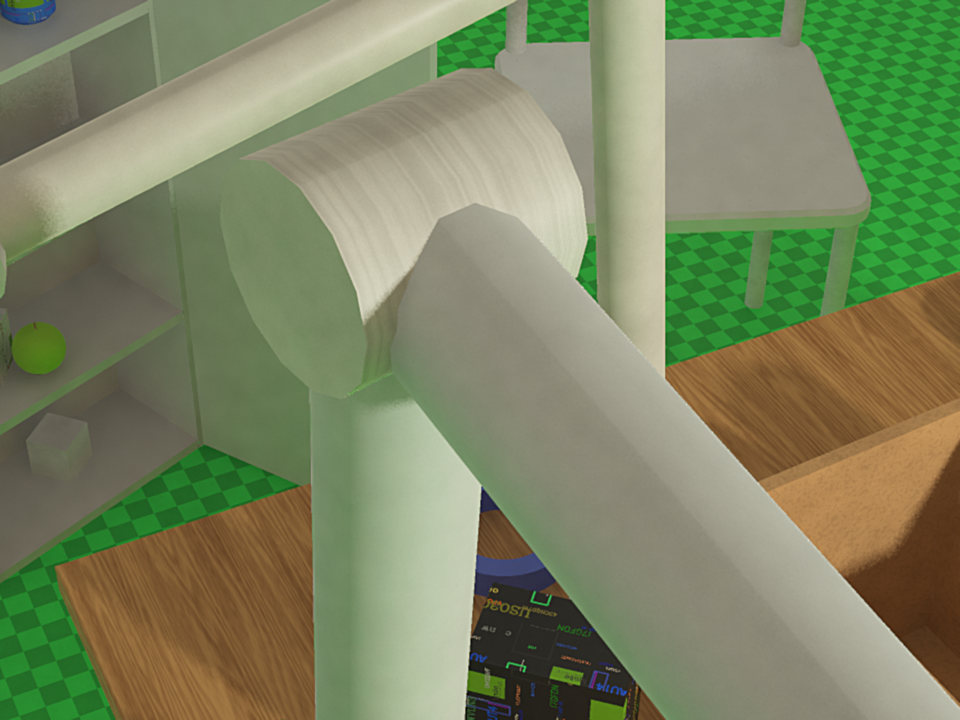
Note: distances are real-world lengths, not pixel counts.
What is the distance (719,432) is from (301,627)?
0.39m

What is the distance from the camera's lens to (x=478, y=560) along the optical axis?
1360mm

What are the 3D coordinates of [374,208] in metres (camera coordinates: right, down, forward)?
(-0.036, -0.052, 0.632)

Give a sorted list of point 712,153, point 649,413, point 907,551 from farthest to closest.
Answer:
1. point 712,153
2. point 907,551
3. point 649,413

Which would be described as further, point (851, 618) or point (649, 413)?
point (649, 413)

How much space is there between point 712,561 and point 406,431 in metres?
0.18

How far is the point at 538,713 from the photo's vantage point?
1103 mm

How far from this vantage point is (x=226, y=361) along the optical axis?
2457 millimetres

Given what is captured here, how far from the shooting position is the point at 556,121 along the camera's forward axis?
7.863ft

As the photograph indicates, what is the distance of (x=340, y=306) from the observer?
0.64 m

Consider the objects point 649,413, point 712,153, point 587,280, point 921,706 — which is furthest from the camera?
point 587,280

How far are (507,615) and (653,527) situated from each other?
55.4cm

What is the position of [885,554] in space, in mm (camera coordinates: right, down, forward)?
(275, 132, 1256)

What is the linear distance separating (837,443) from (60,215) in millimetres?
800

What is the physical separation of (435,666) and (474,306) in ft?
0.81

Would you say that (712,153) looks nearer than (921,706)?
No

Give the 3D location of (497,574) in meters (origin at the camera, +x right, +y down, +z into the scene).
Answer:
(0.013, 0.156, 1.350)

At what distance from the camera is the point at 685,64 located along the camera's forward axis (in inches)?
98.77

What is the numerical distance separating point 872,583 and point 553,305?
28.08 inches

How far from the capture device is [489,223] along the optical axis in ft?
2.12

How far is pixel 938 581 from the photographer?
51.71 inches

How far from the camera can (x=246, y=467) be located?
8.398 ft

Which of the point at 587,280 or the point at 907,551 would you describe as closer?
the point at 907,551
